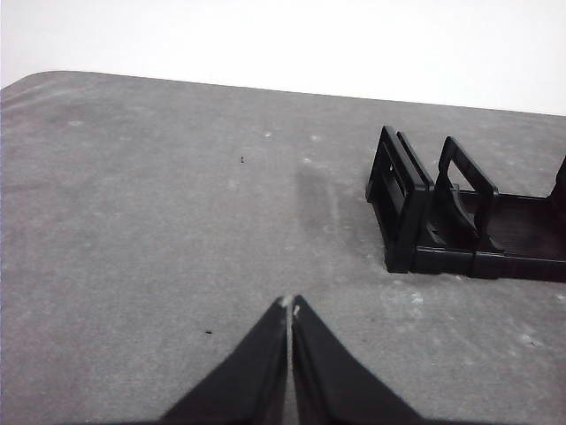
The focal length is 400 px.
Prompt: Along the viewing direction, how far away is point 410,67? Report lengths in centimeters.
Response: approx. 69.3 cm

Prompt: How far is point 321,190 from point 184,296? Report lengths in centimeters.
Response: approx. 19.6 cm

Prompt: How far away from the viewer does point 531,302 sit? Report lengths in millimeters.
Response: approx. 309 mm

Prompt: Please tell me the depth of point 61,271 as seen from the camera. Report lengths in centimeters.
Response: approx. 28.8 cm

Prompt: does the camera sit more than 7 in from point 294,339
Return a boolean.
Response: false

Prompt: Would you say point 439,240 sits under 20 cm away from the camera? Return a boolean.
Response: false

